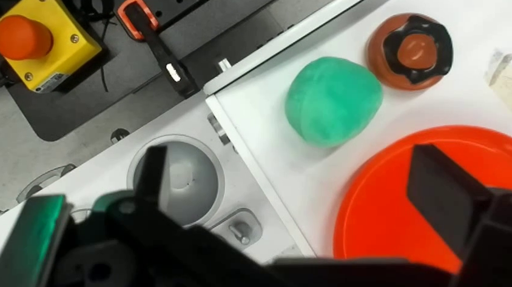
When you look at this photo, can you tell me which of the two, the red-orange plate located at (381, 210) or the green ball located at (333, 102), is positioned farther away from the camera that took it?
The red-orange plate.
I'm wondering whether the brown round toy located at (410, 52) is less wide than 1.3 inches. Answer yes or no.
No.
